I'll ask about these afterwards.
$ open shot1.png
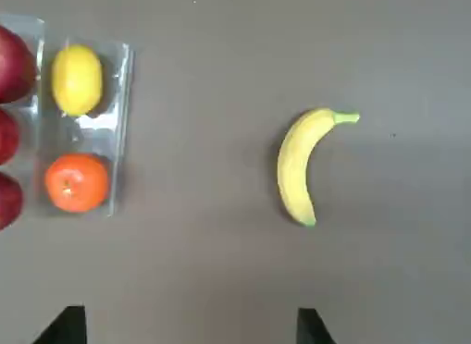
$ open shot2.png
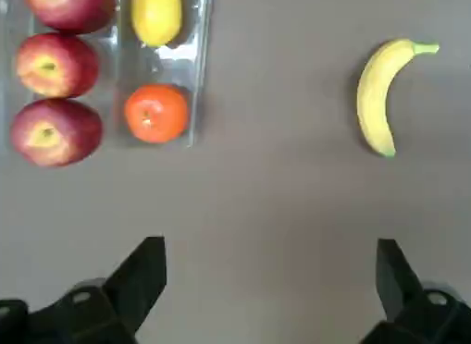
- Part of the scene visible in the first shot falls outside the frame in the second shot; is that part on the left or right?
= right
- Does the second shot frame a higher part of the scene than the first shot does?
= no
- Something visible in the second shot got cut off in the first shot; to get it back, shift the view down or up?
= down
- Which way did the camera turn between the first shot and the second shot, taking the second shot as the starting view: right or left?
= right
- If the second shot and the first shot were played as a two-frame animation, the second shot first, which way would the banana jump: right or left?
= left
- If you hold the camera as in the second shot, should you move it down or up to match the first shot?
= up
